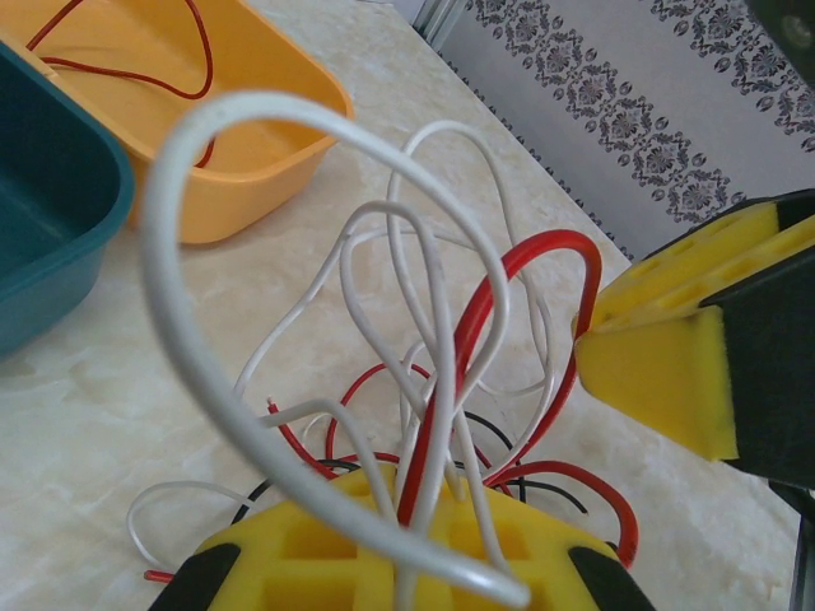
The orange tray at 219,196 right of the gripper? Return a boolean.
False
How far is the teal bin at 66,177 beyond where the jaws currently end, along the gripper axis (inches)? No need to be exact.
Along the gripper's pointing direction, the teal bin at 66,177 lies ahead of the fingertips by 6 in.
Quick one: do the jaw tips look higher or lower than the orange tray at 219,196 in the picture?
The jaw tips are lower in the picture.
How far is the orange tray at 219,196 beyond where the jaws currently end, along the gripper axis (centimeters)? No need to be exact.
Measured along the approach axis, the fingertips are short of the orange tray at 219,196 by 17 cm.
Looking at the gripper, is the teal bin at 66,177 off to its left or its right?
Measured against the claw, the teal bin at 66,177 lies left.
